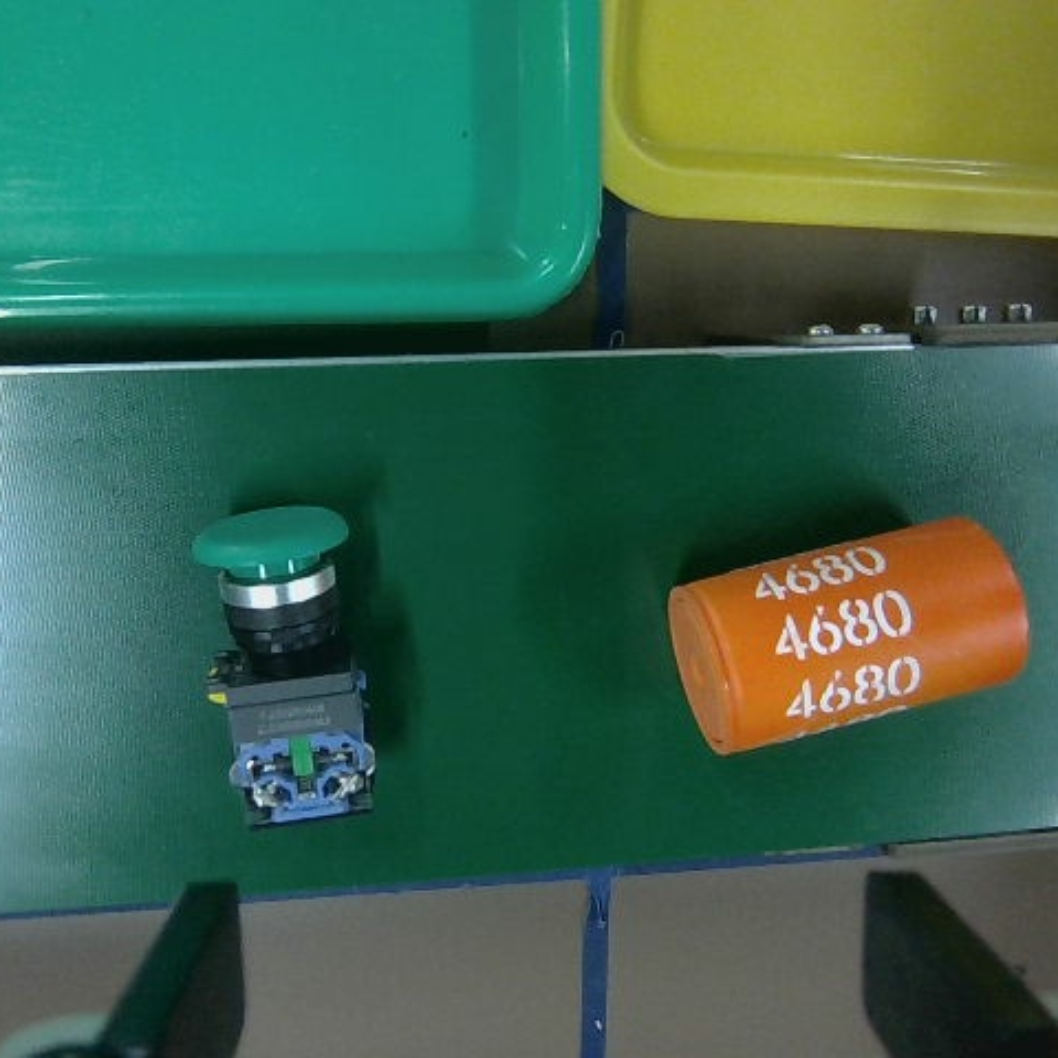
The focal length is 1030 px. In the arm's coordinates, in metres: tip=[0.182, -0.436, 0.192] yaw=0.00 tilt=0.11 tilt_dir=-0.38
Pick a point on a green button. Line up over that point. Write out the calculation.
Green button: at (281, 541)
Where the gripper would land: (465, 667)
Offset right in the image ~ -0.047 m
Offset up in the image ~ 0.040 m
Image right, in the arm's axes = (cos(yaw), sin(yaw)) = (cos(0.00), sin(0.00)) = (1.000, 0.000)
Image up, in the arm's axes = (-sin(yaw), cos(yaw)) = (0.000, 1.000)
Move = offset right * image right + offset up * image up = -0.047 * (1.000, 0.000) + 0.040 * (0.000, 1.000) = (-0.047, 0.040) m
Target = tip + move = (0.182, -0.436) + (-0.047, 0.040) = (0.135, -0.396) m
Distance to move = sqrt((-0.047)**2 + 0.040**2) = 0.062 m
Lined up to begin with (within 0.02 m)? 0.062 >= 0.02, so no
